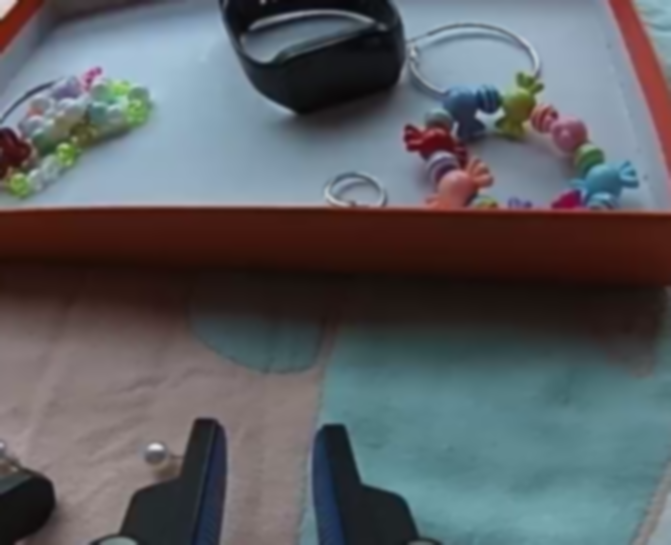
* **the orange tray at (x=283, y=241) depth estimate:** 6.1 in.
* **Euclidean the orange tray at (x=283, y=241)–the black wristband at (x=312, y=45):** 3.1 in.
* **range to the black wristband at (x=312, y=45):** 7.6 in.
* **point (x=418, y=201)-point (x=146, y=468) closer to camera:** Point (x=146, y=468).
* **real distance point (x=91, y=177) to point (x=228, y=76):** 2.7 in.
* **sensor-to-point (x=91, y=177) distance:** 8.4 in.
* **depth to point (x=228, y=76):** 9.3 in.
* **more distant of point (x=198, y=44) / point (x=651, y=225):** Point (x=198, y=44).
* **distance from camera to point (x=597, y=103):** 7.5 in.
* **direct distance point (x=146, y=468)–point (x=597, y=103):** 7.2 in.
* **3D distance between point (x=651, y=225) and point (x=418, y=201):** 2.8 in.
